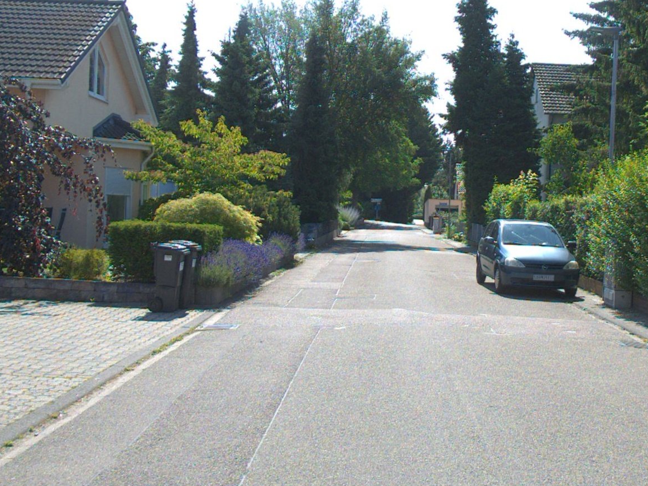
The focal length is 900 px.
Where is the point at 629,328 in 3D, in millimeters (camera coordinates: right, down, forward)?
(4362, 1169, 12596)

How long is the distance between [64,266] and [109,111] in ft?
38.0

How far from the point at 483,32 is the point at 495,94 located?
4.36m

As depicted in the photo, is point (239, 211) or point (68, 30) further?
point (68, 30)

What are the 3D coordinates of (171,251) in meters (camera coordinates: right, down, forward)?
(-2.15, 0.10, 13.08)

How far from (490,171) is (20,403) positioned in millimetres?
37082

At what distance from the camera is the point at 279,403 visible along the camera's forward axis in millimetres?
7294

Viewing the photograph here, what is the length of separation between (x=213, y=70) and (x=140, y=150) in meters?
11.9

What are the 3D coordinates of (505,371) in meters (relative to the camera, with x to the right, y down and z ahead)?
(1.75, 1.19, 8.66)

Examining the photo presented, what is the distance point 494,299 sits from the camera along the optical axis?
52.4ft

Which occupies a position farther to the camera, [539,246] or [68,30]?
[68,30]

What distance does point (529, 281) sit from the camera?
17249mm

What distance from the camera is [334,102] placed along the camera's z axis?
44.0 metres

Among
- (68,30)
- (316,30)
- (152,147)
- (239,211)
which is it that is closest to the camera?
(239,211)

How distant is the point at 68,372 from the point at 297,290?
8491 millimetres

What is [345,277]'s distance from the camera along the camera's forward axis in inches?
801

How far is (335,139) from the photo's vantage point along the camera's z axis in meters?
40.2

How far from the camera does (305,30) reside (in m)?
41.4

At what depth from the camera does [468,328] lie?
465 inches

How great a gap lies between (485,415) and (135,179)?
18829 millimetres

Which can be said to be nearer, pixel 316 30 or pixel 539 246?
pixel 539 246

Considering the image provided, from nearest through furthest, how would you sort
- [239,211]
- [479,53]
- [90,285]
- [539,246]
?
[90,285] → [539,246] → [239,211] → [479,53]

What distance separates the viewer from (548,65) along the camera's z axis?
50.8 meters
